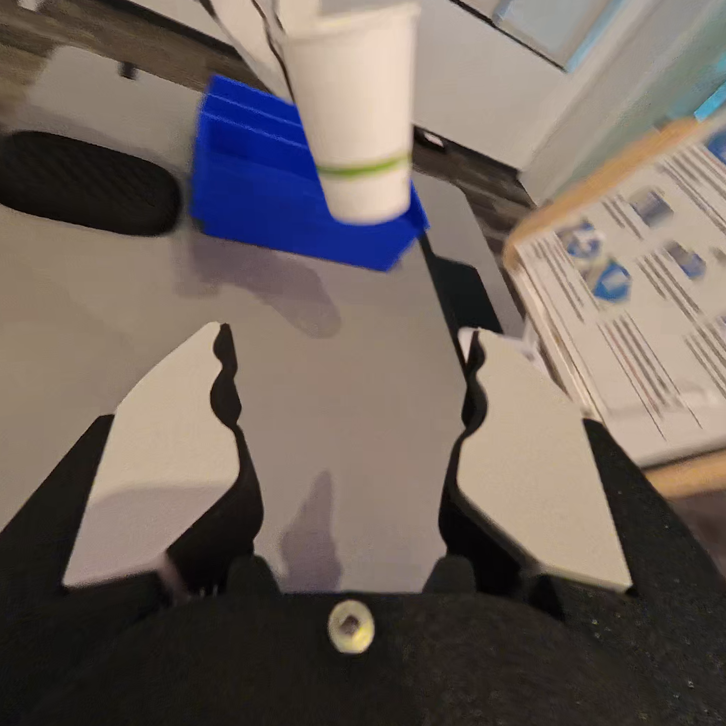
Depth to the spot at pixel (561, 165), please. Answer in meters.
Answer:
The depth is 3.053 m.
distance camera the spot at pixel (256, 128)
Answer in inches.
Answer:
About 22.1 in.
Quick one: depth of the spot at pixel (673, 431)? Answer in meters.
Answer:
0.343 m.
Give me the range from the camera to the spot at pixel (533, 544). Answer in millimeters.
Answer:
Roughly 64 mm from the viewpoint.
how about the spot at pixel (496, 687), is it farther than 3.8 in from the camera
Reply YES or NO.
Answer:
NO
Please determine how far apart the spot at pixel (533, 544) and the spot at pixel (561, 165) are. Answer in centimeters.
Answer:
The distance is about 370.9 cm.
